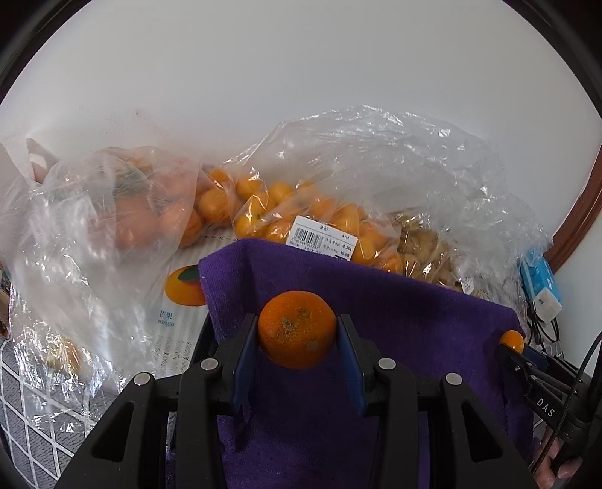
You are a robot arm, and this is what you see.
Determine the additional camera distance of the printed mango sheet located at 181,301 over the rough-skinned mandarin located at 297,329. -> Approximately 6.2 centimetres
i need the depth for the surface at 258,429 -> Approximately 11.4 centimetres
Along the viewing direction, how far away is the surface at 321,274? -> Approximately 17.2 centimetres
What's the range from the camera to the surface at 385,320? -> Approximately 18.1 centimetres
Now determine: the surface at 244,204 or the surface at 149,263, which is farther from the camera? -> The surface at 244,204
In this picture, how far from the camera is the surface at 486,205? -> Approximately 21.1 centimetres
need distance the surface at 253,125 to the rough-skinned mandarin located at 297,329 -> Approximately 22.4 centimetres
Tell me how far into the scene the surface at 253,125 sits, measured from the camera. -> Approximately 22.2 centimetres
